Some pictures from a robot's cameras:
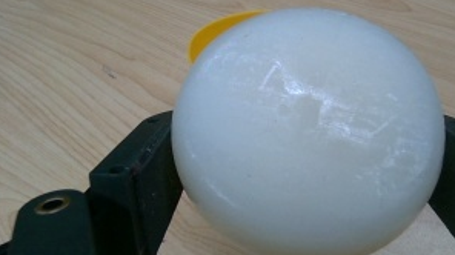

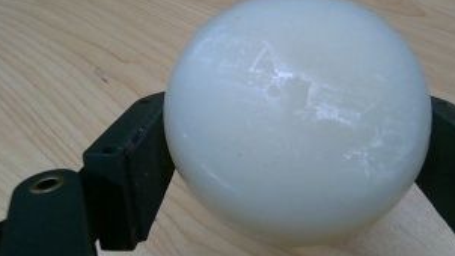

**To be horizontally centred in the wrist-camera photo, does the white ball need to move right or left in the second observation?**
Left

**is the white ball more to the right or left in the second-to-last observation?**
Right

